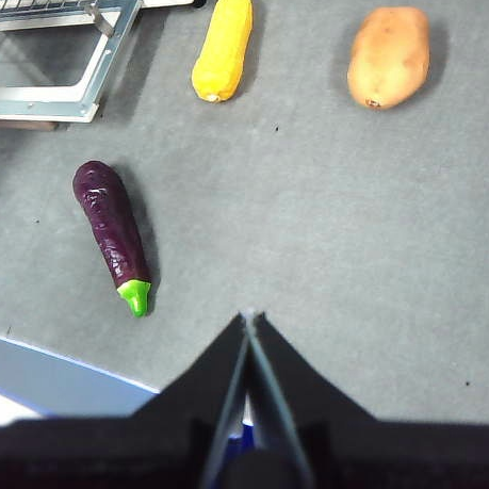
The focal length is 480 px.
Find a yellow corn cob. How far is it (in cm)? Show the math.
Location: (217, 70)
Opposite edges: (206, 38), (244, 52)
Span in the image = √((244 - 206)² + (52 - 38)²) = 40 px
True span ≈ 4.0 cm
Distance from the camera = focal length × true span / span in the image = 480 × 4.0 / 40 = 48.0 cm
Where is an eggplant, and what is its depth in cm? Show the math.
Location: (99, 190)
Opposite edges: (98, 246), (136, 229)
Span in the image = √((136 - 98)² + (246 - 229)²) = 42 px
True span ≈ 3.7 cm
Distance from the camera = focal length × true span / span in the image = 480 × 3.7 / 42 = 42.3 cm
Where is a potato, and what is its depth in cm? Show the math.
Location: (390, 49)
Opposite edges: (388, 7), (388, 108)
Span in the image = 108 - 7 = 101 px
True span ≈ 8.2 cm
Distance from the camera = focal length × true span / span in the image = 480 × 8.2 / 101 = 39.0 cm
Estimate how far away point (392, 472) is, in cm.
5.3
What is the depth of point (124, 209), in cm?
46.0
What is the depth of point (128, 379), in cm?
42.2
